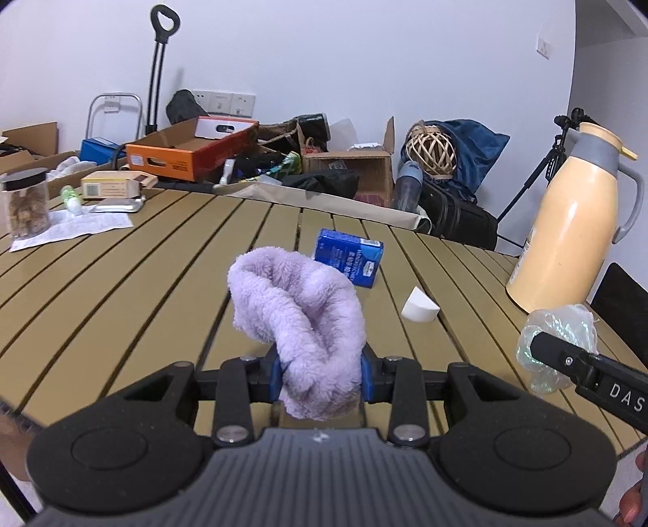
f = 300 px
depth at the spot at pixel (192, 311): 26.0 cm.
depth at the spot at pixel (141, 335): 21.6 cm.
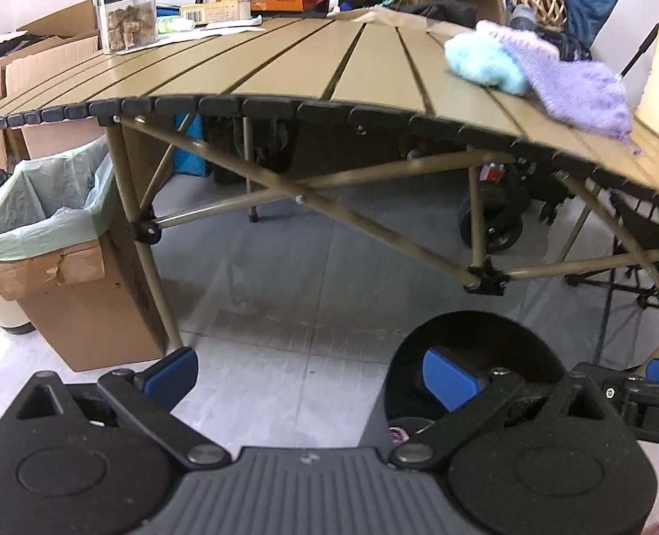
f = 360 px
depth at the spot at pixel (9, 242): 31.6 cm.
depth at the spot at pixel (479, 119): 18.4 cm.
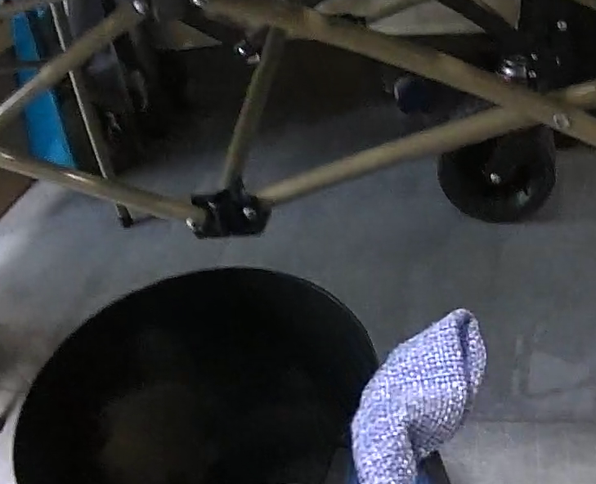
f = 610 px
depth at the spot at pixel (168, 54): 94.3 cm.
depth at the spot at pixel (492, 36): 76.7 cm.
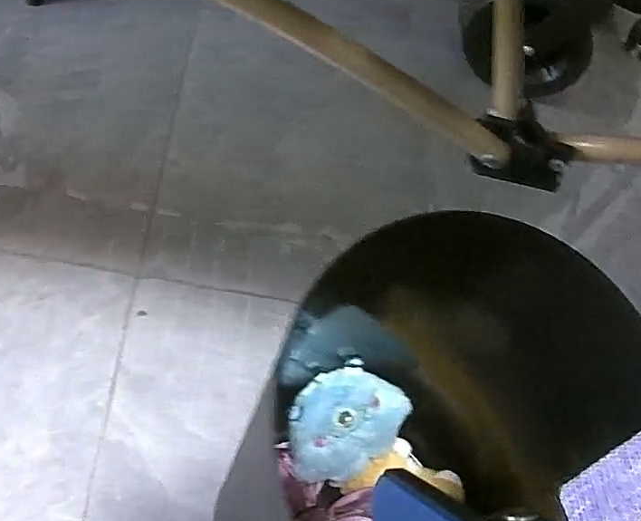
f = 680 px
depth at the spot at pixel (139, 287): 57.9 cm.
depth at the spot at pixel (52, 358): 52.4 cm.
